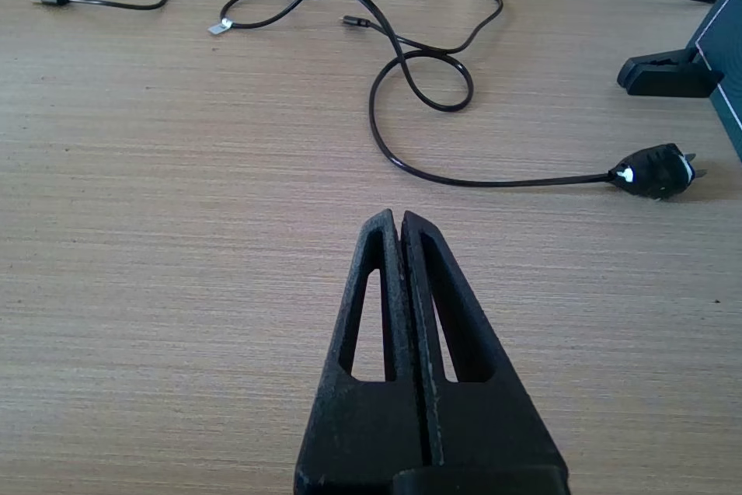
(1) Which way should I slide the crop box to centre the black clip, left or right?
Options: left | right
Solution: right
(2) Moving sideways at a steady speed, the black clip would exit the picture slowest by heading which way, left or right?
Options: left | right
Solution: left
